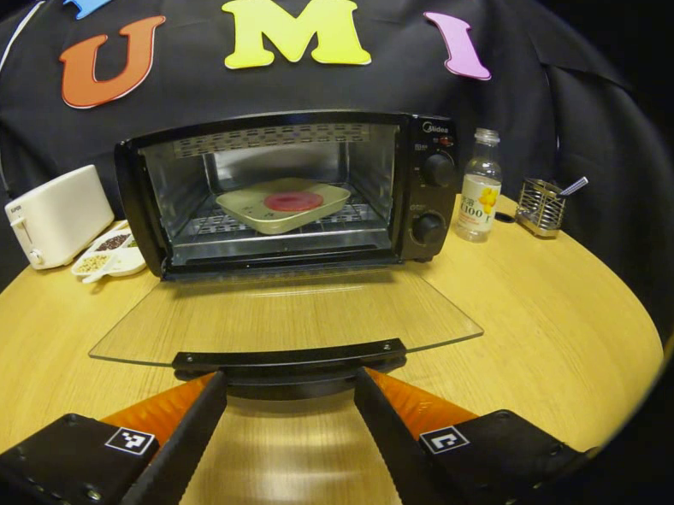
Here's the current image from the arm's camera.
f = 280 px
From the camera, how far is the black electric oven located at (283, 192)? Close to 35.1 cm.
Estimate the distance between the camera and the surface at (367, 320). Roughly 24.1 cm.
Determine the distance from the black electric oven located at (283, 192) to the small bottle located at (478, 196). Roughly 26.6 cm in a straight line.
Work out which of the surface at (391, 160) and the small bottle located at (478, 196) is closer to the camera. The nearer one is the surface at (391, 160).
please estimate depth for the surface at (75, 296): Roughly 23.5 cm.
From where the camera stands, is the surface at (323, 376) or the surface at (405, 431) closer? The surface at (405, 431) is closest.
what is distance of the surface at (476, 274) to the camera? I'd say 30.3 cm.
